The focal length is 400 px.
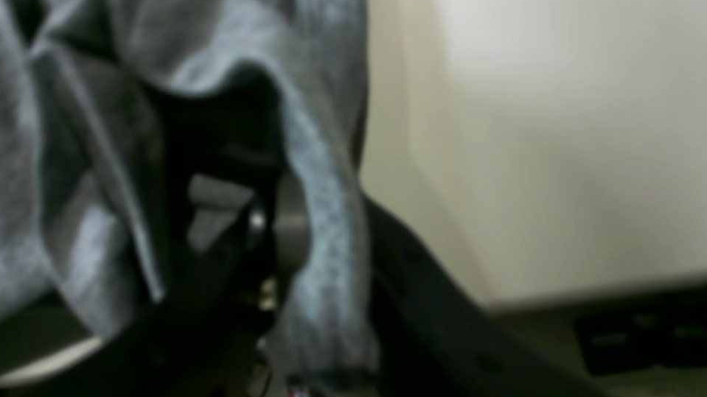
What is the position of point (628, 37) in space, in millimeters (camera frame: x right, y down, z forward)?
(70, -41, 113)

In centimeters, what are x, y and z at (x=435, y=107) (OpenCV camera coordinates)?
(2.3, -2.6, 12.0)

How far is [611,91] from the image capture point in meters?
0.115

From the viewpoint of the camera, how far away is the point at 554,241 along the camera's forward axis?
0.121 metres

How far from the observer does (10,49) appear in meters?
0.124

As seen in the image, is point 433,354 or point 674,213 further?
point 674,213

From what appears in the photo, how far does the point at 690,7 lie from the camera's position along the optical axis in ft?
0.361

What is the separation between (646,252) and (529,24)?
0.070m

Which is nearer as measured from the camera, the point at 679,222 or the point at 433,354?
the point at 433,354

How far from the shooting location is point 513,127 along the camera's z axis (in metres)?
0.119

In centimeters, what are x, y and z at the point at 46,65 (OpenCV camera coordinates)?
(-9.6, -4.2, 12.0)

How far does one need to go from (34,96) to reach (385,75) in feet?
0.367

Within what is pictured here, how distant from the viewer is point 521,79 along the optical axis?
11.7 centimetres

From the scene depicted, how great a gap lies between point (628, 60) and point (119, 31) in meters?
0.143

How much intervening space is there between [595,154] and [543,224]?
2.3 centimetres

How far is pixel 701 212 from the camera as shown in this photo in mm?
116

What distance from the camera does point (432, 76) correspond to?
0.392ft

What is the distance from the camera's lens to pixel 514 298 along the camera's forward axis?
0.408 feet

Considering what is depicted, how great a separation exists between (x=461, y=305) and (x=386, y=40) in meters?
0.081

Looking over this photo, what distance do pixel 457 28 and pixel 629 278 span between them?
0.085 meters
